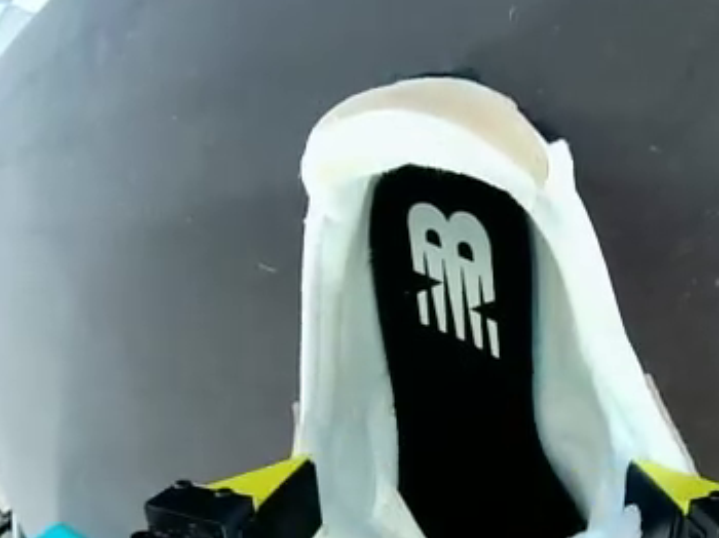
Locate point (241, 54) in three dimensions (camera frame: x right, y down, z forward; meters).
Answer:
(-0.077, -0.126, 0.232)

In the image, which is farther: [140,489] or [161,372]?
[140,489]

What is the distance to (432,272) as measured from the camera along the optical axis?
157 millimetres

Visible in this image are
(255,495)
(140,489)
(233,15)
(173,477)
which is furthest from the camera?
(140,489)

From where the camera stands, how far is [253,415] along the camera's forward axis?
0.813 ft

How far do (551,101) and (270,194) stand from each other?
5.81 inches

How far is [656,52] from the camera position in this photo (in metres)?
0.15

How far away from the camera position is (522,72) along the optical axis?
0.576ft

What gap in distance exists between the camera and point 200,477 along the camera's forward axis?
0.28 meters

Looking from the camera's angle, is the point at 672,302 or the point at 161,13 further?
the point at 161,13

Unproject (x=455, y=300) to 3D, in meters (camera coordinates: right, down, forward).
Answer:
(0.035, 0.012, 0.155)

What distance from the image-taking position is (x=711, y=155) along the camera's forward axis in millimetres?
144

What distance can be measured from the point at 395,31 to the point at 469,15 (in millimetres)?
37

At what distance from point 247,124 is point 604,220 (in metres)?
0.19

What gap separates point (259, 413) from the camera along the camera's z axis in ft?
0.81

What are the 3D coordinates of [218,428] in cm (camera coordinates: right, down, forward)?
(-9.6, 9.9, 26.1)

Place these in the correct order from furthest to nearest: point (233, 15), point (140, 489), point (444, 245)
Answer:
point (140, 489), point (233, 15), point (444, 245)

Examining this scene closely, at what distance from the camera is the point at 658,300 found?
16.0 centimetres

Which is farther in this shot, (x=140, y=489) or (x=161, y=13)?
(x=140, y=489)

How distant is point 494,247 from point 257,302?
0.461 ft

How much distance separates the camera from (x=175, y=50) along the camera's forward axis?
25.3 cm

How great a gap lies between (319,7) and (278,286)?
15.5 cm

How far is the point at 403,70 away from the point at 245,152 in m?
0.10
